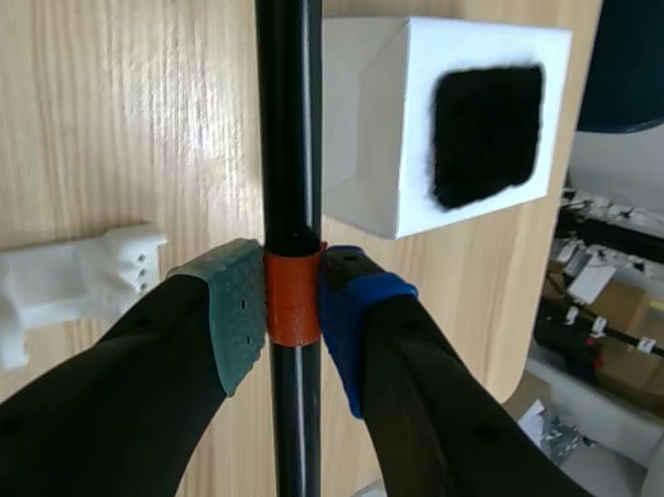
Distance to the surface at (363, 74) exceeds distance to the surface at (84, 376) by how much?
About 0.209 m.
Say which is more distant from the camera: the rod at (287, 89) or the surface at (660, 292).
The surface at (660, 292).
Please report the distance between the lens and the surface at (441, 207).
About 0.299 m.
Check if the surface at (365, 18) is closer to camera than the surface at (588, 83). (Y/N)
Y.
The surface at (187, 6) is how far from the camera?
About 0.258 m.
